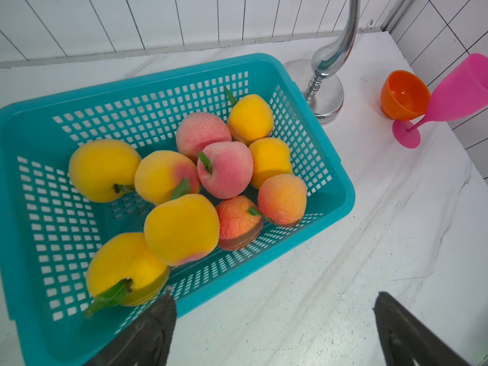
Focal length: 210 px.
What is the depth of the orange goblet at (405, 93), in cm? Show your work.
Real size ≈ 11.0 cm
Edges: (398, 120), (411, 73)
Apparent size = √((411 - 398)² + (120 - 73)²) = 49 px
Depth = focal length × real size / apparent size = 210 × 11.0 / 49 = 47.1 cm
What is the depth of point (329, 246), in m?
0.349
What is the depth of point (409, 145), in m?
0.462
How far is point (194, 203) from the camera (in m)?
0.228
